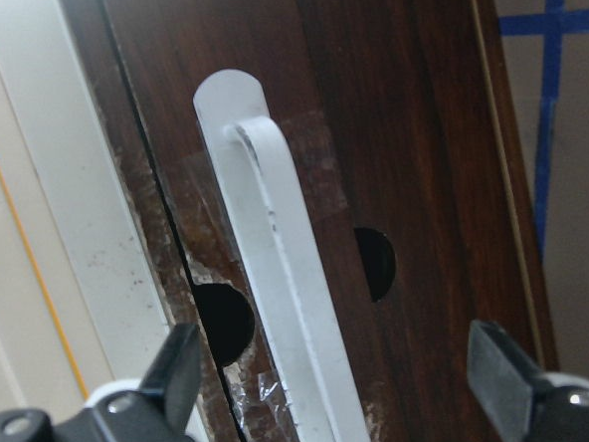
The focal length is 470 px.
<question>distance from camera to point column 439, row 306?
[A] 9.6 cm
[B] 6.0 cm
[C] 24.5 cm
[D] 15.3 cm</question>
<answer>[C]</answer>
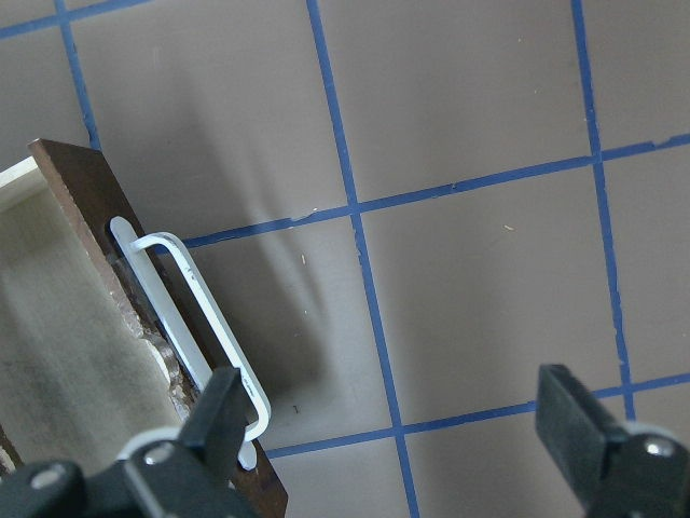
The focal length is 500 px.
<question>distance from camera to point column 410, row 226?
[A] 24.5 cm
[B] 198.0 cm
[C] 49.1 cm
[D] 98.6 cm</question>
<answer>[C]</answer>
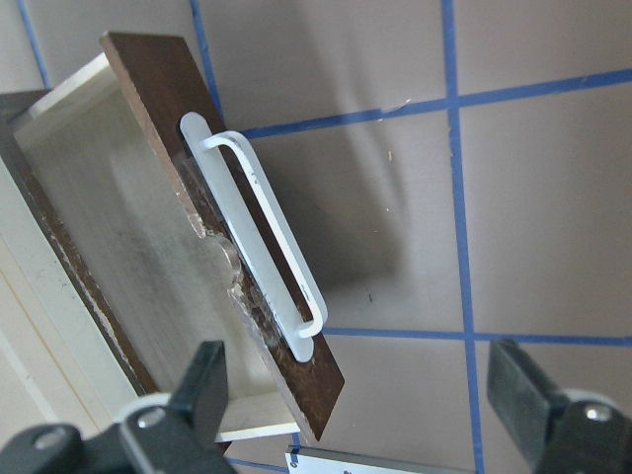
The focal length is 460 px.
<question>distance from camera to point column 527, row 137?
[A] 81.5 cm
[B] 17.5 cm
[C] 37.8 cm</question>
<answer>[C]</answer>
